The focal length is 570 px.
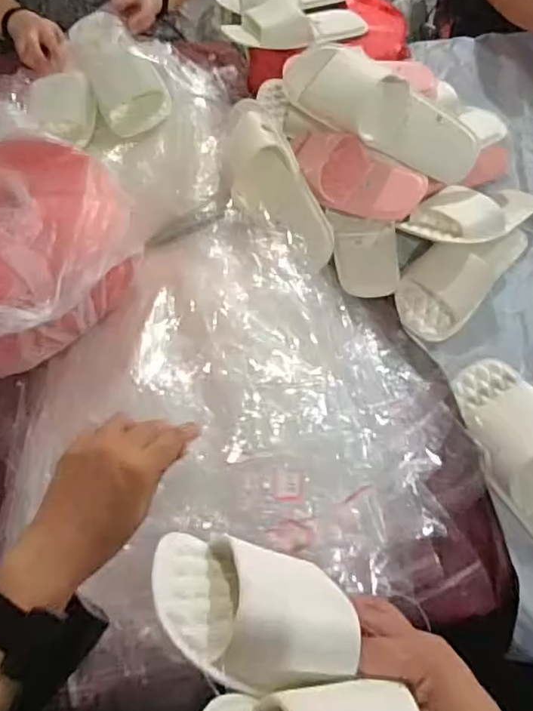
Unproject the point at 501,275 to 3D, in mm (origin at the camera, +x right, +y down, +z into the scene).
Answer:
(300, -104, 722)

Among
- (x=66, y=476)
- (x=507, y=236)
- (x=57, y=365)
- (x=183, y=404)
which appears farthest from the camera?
(x=507, y=236)

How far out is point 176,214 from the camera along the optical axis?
742 mm

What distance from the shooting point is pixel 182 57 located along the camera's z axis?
931 mm

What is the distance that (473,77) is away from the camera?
919mm

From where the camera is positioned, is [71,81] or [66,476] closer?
[66,476]

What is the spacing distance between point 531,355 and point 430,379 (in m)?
0.130

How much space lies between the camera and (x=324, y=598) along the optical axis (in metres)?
0.385

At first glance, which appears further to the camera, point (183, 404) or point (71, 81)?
point (71, 81)

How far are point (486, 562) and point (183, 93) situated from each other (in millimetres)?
710

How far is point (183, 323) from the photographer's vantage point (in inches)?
24.80

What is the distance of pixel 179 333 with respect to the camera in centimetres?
62.7

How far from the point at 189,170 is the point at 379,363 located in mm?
354

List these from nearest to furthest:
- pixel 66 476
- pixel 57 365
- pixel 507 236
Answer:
pixel 66 476
pixel 57 365
pixel 507 236

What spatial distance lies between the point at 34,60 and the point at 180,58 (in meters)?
0.239

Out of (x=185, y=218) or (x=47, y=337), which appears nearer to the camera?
(x=47, y=337)

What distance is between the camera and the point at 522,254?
0.730 meters

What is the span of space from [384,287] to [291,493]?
1.001 feet

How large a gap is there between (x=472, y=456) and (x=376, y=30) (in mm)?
634

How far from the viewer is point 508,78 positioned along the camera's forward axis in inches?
36.11

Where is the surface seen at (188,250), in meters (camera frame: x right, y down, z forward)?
(-0.097, -0.132, 0.703)

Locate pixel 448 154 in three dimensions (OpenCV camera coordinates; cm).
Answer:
(23.6, -26.0, 70.4)

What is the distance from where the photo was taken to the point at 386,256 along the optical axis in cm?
72.4
